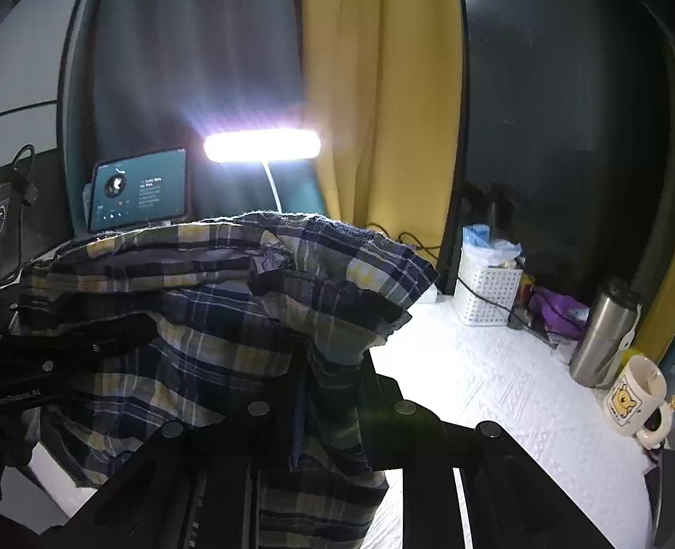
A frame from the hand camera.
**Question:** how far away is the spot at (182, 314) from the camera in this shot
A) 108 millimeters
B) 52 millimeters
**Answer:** A

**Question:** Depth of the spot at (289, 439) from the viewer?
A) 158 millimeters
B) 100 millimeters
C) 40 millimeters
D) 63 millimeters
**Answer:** D

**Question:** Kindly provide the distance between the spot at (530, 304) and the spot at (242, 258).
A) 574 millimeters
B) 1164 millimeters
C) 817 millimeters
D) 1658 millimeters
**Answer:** A

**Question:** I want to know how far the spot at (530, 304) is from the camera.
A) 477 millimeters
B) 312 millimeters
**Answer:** A

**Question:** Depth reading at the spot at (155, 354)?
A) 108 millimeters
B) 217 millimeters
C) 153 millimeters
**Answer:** A

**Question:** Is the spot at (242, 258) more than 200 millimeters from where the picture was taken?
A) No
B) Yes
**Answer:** A

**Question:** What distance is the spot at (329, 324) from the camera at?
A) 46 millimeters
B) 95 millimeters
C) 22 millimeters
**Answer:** B

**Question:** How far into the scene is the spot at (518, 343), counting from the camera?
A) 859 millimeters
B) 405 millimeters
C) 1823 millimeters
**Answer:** B

